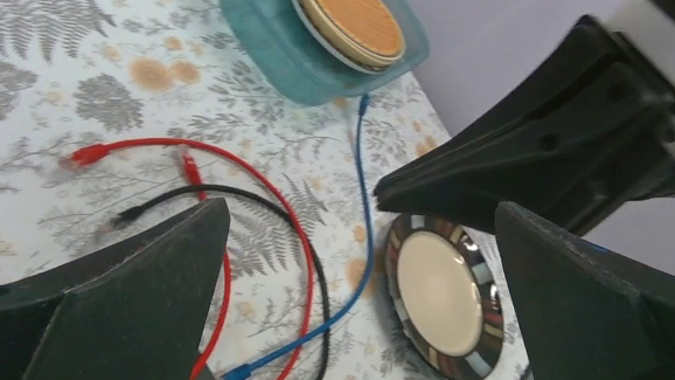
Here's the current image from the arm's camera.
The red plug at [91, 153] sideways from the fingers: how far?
22.9 cm left

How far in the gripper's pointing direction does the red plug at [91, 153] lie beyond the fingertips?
16.2 cm

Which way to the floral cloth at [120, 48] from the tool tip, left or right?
left

